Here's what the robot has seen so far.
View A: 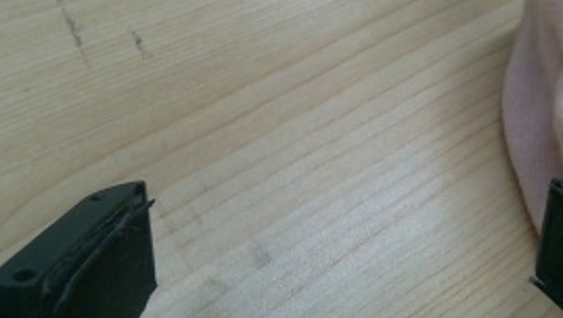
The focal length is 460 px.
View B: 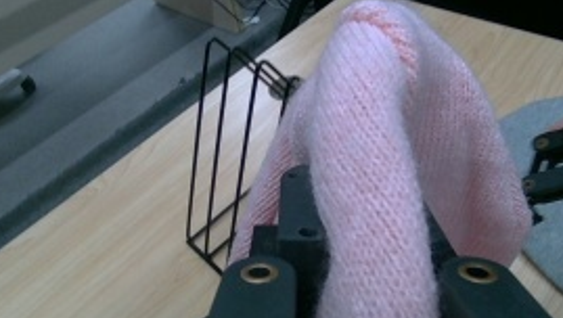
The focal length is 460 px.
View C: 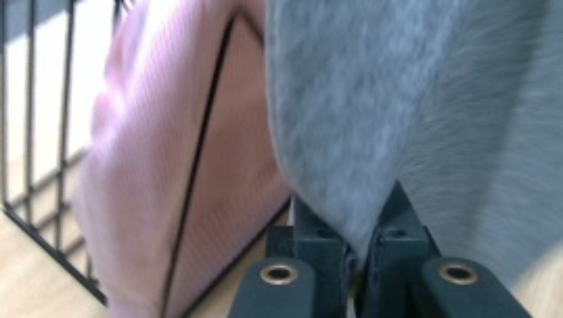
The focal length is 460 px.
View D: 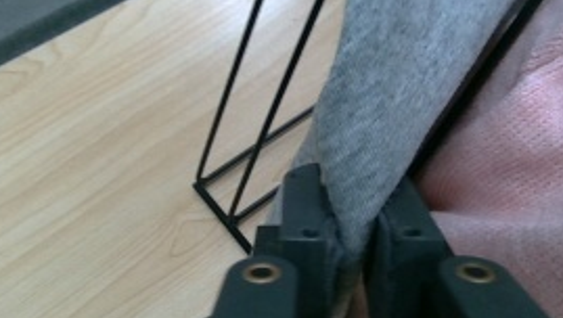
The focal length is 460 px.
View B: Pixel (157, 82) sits 1684 millimeters from the camera.
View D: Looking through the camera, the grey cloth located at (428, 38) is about 85 millimeters away.
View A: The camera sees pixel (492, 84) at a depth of 178 millimeters.
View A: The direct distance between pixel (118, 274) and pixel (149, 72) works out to 115 millimeters.
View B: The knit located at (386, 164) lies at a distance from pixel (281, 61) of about 560 millimeters.
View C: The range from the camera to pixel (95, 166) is 188 millimeters.
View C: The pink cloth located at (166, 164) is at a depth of 192 millimeters.
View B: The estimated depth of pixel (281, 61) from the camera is 626 millimeters.
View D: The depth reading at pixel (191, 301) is 221 millimeters.
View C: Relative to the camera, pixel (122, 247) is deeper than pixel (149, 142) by 34 millimeters.
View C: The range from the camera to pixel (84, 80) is 416 millimeters.
